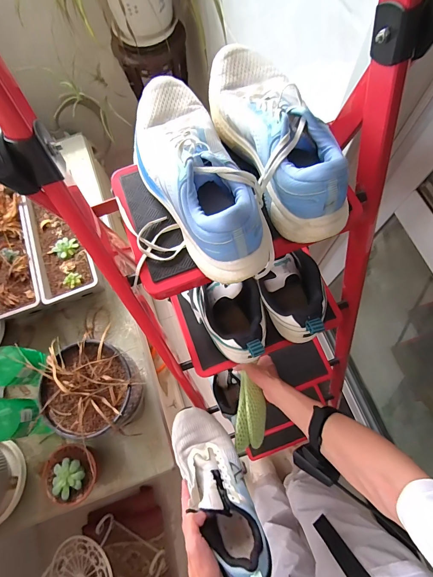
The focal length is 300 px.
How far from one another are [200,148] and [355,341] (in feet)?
3.65

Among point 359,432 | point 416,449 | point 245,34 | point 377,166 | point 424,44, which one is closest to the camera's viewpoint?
point 424,44

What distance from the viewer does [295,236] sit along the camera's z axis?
353 millimetres

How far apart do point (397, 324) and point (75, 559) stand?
1255mm

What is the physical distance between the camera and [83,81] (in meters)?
1.12

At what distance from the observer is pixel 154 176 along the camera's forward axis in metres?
0.36

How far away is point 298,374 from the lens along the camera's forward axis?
0.79m

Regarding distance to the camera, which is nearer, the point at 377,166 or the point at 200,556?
the point at 377,166

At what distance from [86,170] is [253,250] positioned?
115.9 centimetres

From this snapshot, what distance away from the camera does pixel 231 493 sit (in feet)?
1.59

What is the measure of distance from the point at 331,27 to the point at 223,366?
58.0 cm

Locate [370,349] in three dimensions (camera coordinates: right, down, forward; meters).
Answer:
(0.599, 0.237, 1.177)

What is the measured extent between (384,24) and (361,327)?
1065 mm

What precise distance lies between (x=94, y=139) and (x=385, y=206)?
4.345 ft

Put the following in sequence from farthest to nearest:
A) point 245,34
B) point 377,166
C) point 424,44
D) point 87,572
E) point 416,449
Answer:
1. point 416,449
2. point 87,572
3. point 245,34
4. point 377,166
5. point 424,44

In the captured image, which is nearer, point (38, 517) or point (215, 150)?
point (215, 150)

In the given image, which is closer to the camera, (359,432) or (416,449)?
(359,432)

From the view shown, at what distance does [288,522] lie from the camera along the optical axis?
79.9 centimetres

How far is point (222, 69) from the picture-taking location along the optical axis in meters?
0.39

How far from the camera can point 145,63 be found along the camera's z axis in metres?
1.05

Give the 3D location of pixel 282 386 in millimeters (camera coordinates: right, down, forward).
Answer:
(123, 183, 565)

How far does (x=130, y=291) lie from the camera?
1.263 ft

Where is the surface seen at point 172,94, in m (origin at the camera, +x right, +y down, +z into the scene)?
(-0.055, -0.245, 0.382)
